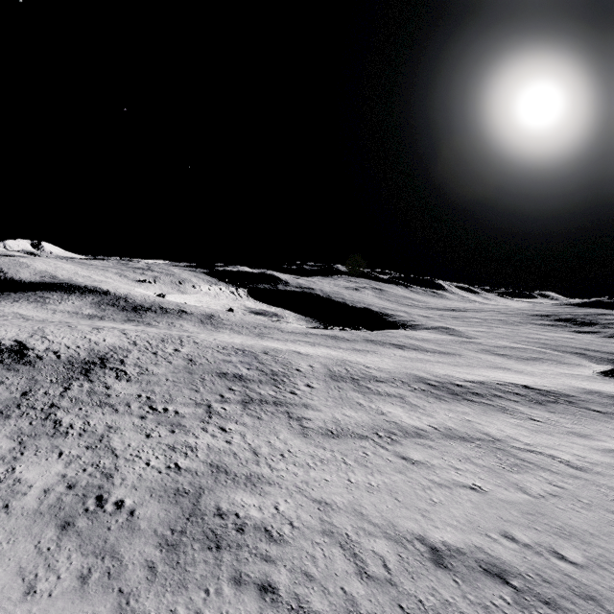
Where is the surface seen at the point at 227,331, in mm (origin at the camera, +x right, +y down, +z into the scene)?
(-19900, 6151, 77188)

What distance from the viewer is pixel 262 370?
37.7 m

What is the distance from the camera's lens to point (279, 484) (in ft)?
52.8

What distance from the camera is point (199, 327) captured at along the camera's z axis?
7838cm

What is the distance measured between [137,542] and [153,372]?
23.5 m

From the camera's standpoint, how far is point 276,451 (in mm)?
19844

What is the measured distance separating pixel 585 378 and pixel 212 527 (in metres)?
72.3

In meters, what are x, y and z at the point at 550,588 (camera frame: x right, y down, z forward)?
(8.27, 9.58, 10.45)

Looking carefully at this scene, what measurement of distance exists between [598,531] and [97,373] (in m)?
38.5

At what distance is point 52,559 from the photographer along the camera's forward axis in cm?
1090

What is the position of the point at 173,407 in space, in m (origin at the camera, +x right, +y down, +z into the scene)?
(-11.10, 8.32, 25.47)

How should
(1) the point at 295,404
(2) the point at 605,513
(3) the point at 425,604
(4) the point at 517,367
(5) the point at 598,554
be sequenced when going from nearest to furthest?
(3) the point at 425,604, (5) the point at 598,554, (2) the point at 605,513, (1) the point at 295,404, (4) the point at 517,367

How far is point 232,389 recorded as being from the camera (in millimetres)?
31031

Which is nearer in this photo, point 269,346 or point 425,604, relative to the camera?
point 425,604

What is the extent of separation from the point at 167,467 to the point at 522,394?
3974cm

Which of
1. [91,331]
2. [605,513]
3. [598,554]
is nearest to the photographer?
[598,554]

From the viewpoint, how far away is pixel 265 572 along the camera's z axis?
10.6 m

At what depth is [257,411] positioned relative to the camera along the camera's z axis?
26.3 meters

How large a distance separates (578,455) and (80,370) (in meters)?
44.0

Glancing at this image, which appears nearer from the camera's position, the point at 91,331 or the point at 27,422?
the point at 27,422

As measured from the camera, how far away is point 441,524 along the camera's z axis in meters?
13.6

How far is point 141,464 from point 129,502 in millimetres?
3499

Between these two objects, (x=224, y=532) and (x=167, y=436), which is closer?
(x=224, y=532)
